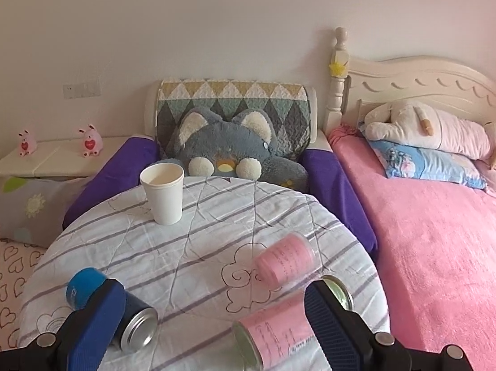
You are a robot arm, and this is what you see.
Prompt: Numbering them 1 and 2 from the left in this photo, which gets number 1, the grey plush bear or the pink cup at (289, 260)?
Response: the grey plush bear

Prompt: Should the photographer's focus distance for the grey plush bear be set nearer or farther compared with that for the pink cup?
Response: farther

Prompt: From the camera's view, is the claim 'the pink cup is not left of the grey plush bear' mistaken?
Response: no

Prompt: Suppose a radar at the camera lens pinged once. Would the echo off the pink cup arrive after the echo off the grey plush bear?
Response: no

